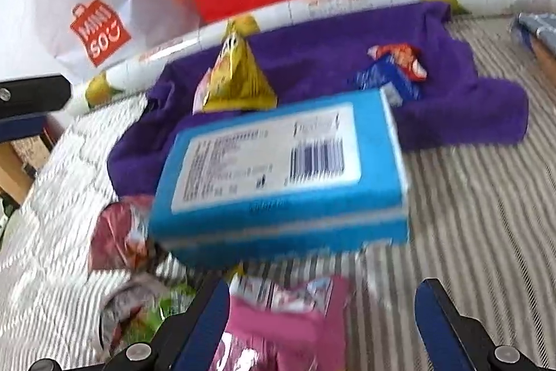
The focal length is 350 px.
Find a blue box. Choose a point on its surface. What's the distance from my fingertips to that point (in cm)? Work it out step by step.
Where the fingertips would meet: at (323, 289), depth ≈ 12.9 cm
Blue box: at (281, 176), depth ≈ 19.1 cm
Forward = object depth − fingertip depth = 19.1 − 12.9 = 6.2 cm
Right of the fingertips ≈ -2.3 cm
Down from the fingertips ≈ -4.5 cm
Total distance = √(forward² + right² + down²) = √(6.2² + (-2.3)² + (-4.5)²) = 8.0 cm
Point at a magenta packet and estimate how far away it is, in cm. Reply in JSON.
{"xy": [281, 347], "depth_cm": 13.4}
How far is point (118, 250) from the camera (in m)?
0.224
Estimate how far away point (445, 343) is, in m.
0.086
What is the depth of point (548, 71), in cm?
28.3
